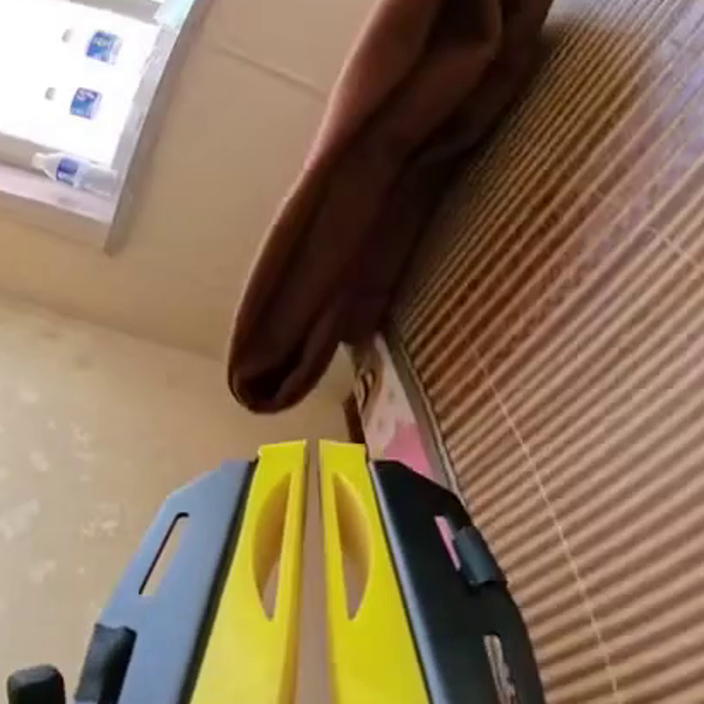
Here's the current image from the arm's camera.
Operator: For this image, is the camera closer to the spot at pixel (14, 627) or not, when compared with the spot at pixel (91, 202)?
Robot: yes
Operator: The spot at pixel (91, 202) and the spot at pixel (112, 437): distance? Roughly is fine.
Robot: 55 cm
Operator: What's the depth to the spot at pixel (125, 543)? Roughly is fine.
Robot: 78 cm
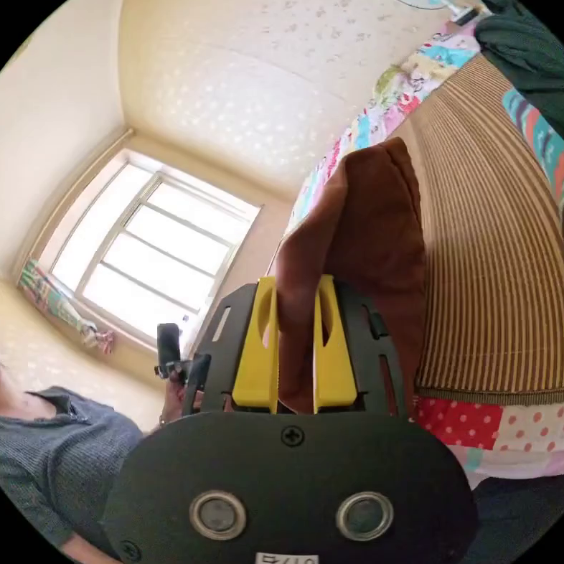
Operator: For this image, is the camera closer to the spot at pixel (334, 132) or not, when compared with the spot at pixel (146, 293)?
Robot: yes
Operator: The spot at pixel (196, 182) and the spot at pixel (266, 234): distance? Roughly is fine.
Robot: 93 cm
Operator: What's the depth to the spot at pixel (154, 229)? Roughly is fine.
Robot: 175 cm
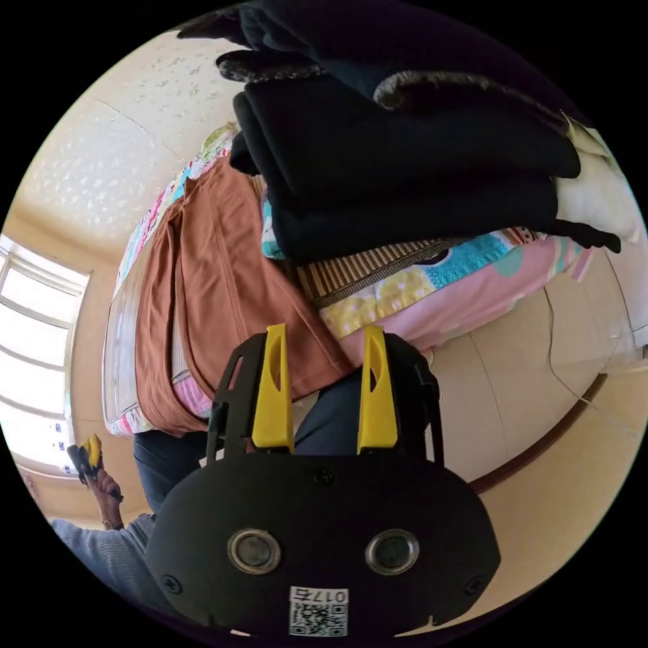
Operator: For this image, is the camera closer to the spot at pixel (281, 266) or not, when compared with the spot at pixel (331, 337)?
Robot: no
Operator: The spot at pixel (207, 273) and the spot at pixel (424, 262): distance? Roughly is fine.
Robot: 31 cm
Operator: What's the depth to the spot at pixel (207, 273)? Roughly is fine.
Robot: 27 cm
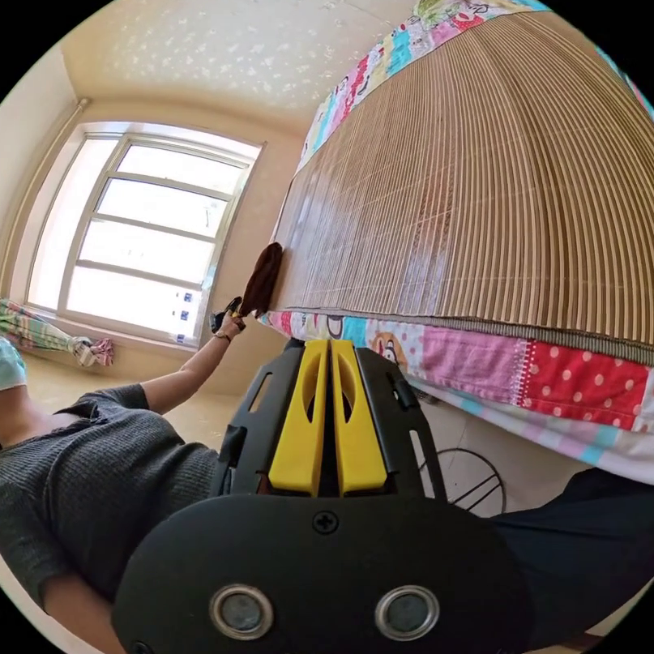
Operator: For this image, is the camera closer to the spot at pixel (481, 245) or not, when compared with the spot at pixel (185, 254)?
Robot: yes
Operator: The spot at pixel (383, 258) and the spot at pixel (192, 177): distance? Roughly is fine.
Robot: 188 cm
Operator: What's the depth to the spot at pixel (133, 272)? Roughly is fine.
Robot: 129 cm
